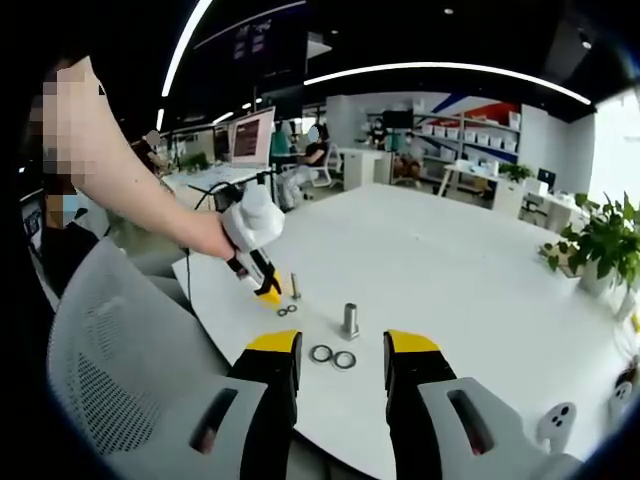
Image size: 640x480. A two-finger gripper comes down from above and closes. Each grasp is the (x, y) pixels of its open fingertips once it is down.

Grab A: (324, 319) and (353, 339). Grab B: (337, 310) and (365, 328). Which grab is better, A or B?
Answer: B

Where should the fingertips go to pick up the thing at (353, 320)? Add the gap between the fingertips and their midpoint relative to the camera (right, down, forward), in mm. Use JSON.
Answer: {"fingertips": [[333, 323], [365, 317]], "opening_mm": 51, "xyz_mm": [24, 127, 309]}

